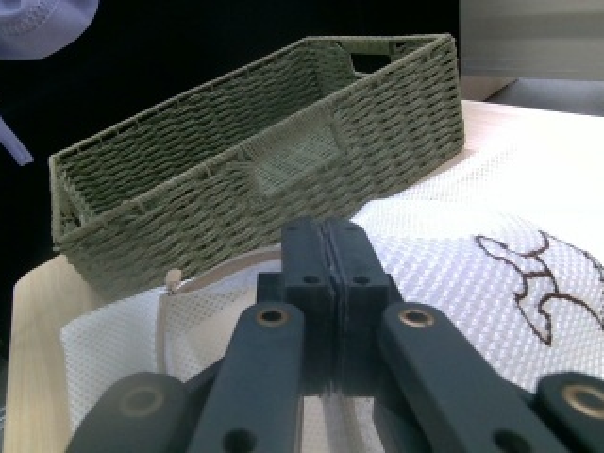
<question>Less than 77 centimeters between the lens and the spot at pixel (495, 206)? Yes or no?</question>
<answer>Yes</answer>
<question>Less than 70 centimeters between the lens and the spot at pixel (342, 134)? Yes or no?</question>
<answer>Yes</answer>
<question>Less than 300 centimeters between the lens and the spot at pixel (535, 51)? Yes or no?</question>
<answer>Yes</answer>
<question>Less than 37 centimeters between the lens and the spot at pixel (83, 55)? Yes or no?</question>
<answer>No</answer>
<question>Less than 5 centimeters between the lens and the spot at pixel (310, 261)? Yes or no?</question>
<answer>No</answer>
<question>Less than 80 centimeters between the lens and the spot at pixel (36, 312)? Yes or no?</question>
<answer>Yes</answer>
